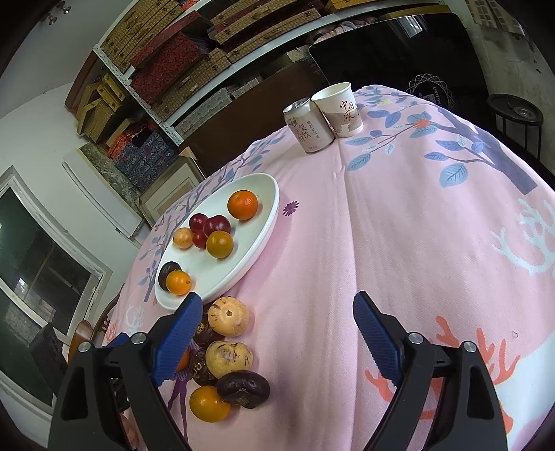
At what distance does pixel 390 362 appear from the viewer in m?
0.061

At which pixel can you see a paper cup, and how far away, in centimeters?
[341, 110], 29.6 centimeters

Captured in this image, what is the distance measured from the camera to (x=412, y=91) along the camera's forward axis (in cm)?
75.4

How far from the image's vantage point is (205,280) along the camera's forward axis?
0.283 m

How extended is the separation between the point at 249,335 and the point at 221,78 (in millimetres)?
1182

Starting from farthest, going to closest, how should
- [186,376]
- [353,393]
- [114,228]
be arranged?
1. [114,228]
2. [186,376]
3. [353,393]

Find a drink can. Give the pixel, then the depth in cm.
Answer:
[309,126], 33.0 cm

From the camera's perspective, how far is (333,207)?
0.241 m

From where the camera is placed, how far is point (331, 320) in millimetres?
154

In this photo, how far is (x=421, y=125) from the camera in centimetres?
22.1

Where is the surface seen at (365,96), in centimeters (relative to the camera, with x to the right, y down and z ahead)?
(20.3, -30.4, 40.5)

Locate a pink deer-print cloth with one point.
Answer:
[416, 242]

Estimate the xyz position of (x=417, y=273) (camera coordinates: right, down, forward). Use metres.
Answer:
(0.104, 0.034, 0.131)

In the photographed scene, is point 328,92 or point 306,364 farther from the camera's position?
point 328,92

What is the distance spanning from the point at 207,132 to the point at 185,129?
17.5 centimetres

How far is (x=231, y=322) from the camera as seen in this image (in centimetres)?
18.1

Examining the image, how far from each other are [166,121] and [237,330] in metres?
1.315

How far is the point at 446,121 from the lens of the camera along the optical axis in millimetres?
196

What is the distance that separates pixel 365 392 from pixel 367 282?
0.283ft

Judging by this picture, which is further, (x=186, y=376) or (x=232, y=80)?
(x=232, y=80)
